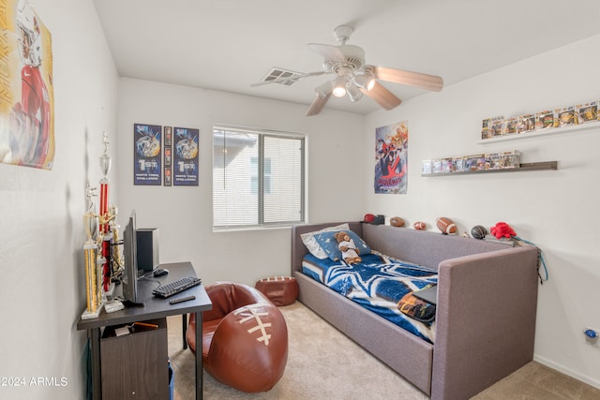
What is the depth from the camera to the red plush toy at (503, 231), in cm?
249.2
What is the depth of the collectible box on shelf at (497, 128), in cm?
261.9
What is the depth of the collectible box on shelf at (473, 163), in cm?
273.9
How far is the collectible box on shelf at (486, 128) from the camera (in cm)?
271.3
